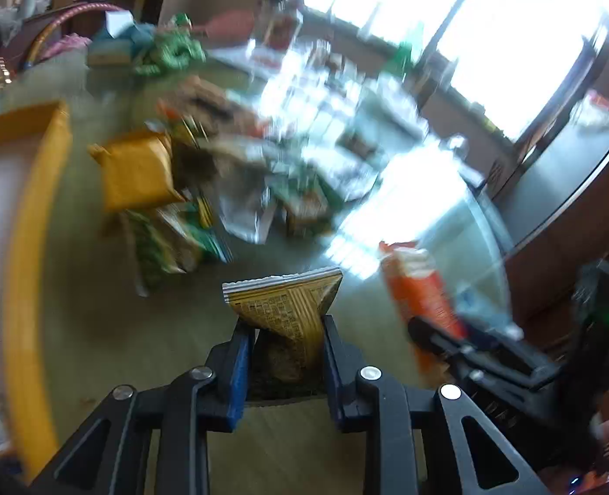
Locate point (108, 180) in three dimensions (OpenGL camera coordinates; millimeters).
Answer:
(-128, 45, -138)

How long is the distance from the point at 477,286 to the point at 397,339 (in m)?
0.214

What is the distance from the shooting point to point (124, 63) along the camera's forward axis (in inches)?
10.96

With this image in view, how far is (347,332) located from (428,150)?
543mm

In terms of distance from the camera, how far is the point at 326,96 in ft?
1.545

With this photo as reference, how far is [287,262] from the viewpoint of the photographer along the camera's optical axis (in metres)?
0.238

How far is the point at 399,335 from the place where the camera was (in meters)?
0.244

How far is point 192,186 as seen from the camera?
0.173 m

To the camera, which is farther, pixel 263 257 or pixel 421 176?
pixel 421 176

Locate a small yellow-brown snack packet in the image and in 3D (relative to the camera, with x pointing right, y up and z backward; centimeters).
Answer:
(289, 307), at (-0.6, -2.3, -10.3)

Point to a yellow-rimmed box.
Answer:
[28,263]

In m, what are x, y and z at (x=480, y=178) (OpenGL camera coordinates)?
(0.506, 0.198, -0.631)

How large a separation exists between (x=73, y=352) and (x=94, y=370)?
2.1 centimetres

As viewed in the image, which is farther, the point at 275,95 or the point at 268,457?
the point at 275,95

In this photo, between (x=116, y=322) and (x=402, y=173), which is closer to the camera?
(x=116, y=322)

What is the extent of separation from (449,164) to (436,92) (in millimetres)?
988

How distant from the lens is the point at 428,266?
0.214m

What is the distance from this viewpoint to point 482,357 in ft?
0.414

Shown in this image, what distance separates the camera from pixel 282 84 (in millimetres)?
425
